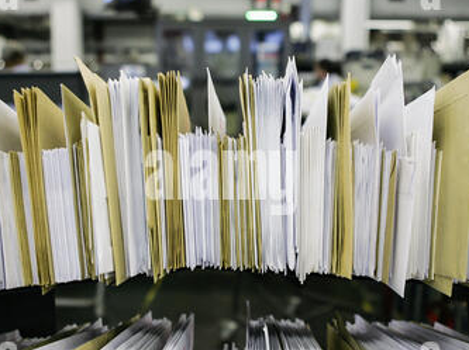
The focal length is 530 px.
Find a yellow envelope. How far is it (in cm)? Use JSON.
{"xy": [107, 162], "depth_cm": 55.9}
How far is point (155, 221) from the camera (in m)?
0.56
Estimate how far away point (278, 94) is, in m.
0.55
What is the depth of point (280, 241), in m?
0.56
